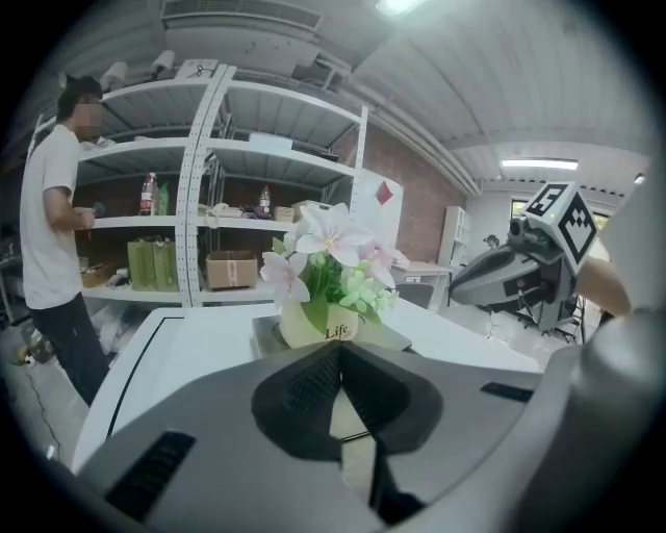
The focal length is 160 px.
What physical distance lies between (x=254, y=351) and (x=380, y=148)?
2391 millimetres

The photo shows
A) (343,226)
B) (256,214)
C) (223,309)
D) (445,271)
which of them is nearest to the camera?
(343,226)

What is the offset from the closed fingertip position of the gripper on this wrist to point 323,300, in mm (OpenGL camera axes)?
(-19, 19, -42)

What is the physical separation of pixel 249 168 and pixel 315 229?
4.070 feet

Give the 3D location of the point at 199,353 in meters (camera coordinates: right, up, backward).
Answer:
(-0.238, -0.154, -0.204)

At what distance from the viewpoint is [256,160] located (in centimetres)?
82.4

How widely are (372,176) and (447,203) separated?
261.1 cm

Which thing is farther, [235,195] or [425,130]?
[425,130]

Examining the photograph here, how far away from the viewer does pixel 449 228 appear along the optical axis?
2.61m

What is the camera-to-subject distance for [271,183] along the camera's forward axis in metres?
1.28

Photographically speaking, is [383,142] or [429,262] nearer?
[383,142]

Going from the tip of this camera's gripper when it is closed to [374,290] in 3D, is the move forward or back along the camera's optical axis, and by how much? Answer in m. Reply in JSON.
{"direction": "forward", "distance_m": 0.056}

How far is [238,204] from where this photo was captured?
1.20 m

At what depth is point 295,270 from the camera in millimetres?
164

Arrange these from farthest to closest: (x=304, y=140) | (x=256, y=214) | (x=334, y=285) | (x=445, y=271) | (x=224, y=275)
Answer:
(x=445, y=271)
(x=304, y=140)
(x=256, y=214)
(x=224, y=275)
(x=334, y=285)

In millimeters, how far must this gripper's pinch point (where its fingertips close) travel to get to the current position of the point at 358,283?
54

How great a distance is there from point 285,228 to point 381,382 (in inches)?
35.79

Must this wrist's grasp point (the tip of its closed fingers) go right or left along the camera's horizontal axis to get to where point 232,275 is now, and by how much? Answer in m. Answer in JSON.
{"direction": "left", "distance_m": 0.581}

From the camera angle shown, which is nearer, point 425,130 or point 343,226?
point 343,226

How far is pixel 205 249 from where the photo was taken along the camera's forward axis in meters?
1.12

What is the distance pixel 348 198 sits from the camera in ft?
3.41

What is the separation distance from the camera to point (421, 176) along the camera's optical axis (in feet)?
7.13

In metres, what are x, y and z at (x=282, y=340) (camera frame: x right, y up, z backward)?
(-0.081, -0.116, -0.222)

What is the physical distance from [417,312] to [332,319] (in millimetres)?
412

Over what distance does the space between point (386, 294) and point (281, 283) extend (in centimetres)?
12.4

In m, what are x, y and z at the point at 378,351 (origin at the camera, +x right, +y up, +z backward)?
(0.027, -0.053, -0.089)

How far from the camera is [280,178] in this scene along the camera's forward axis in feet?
4.00
